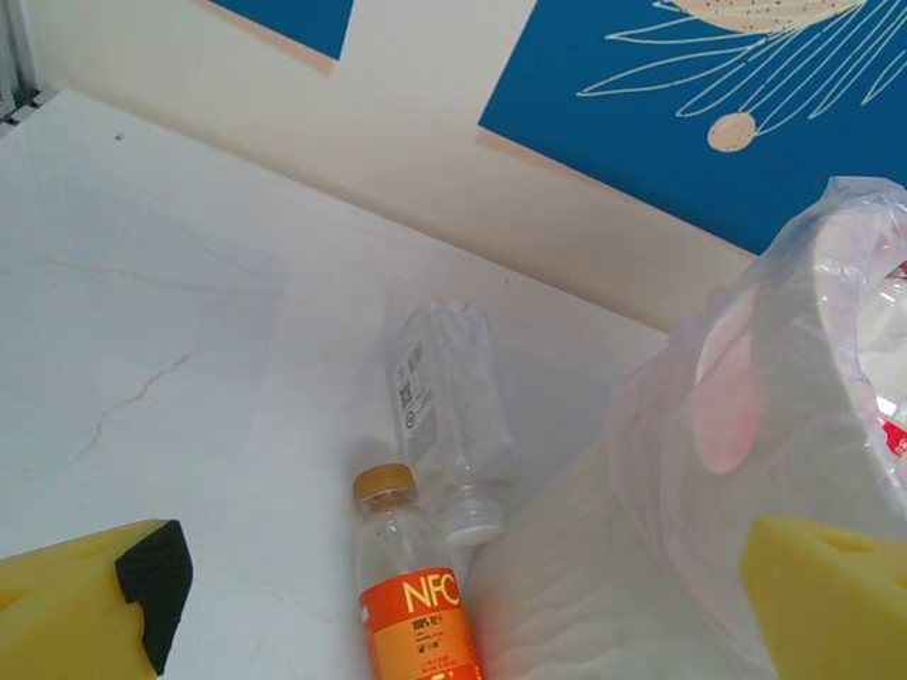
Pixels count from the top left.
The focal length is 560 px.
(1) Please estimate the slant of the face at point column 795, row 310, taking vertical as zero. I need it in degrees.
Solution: 19 deg
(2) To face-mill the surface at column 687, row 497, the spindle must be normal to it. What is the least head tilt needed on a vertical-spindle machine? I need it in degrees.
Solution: 89 deg
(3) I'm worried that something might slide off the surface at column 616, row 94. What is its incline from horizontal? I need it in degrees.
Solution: 89 deg
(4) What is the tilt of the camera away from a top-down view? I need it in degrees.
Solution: 42 deg
